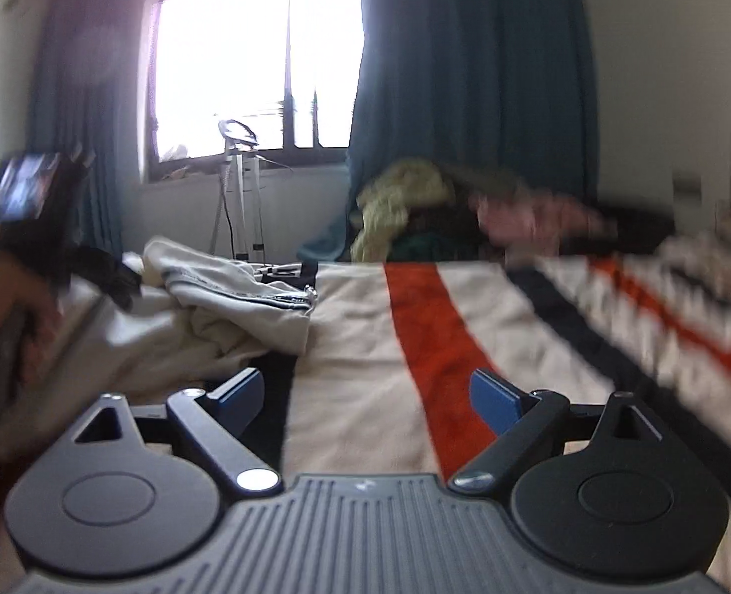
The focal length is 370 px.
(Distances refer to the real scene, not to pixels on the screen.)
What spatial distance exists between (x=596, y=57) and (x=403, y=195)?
1.537 meters

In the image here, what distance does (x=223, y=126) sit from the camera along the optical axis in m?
1.232

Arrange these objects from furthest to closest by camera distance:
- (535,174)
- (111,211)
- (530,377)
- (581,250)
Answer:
(535,174), (111,211), (581,250), (530,377)

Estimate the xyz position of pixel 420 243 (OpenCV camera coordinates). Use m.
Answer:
(0.184, -0.180, 1.236)

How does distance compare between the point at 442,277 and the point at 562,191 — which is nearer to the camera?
the point at 442,277

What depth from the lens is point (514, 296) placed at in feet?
1.760

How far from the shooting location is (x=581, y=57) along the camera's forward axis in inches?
59.05

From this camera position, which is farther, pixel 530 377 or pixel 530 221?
pixel 530 221

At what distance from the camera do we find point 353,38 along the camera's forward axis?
1.533 m

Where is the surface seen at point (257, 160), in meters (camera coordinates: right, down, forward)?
(-0.484, -0.611, 1.541)

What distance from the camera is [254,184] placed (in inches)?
61.61

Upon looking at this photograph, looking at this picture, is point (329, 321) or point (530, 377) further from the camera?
point (329, 321)

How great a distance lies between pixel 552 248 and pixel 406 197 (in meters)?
0.566

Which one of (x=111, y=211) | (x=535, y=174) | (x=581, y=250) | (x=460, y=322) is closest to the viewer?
(x=460, y=322)

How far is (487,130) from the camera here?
159.6 centimetres

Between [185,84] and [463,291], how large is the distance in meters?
1.824

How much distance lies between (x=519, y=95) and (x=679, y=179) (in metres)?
0.902

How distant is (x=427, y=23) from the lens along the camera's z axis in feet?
4.570

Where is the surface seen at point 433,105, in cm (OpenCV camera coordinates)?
(31.1, -87.8, 152.7)

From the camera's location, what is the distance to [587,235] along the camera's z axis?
3.597 feet

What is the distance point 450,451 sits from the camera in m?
0.243

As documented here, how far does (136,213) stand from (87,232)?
0.280 m

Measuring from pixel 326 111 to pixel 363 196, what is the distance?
1.811 feet
